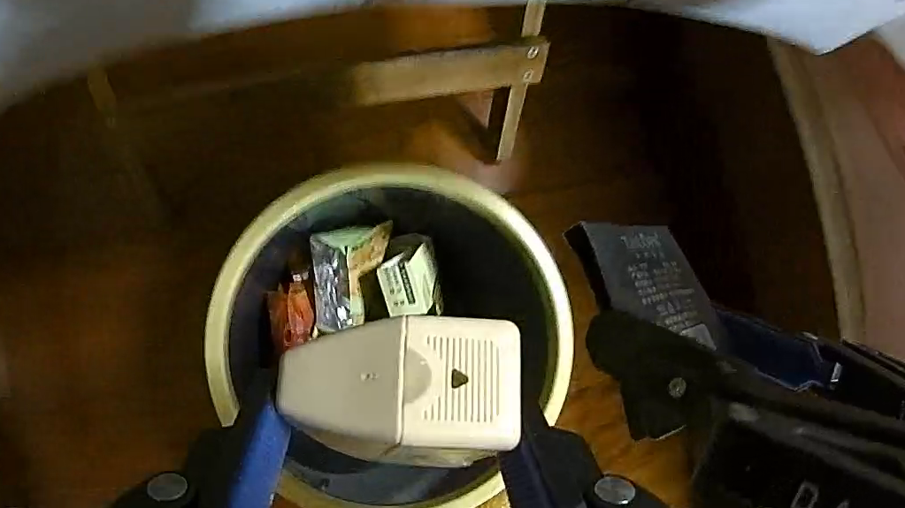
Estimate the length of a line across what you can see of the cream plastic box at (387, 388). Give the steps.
Actual size ≈ 4.5 cm
Edges: (276, 383), (521, 395)
Size in the image = sqrt((521 - 276)^2 + (395 - 383)^2) = 245 px
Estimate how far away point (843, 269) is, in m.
0.341
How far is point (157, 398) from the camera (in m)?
0.510
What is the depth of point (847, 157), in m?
0.313
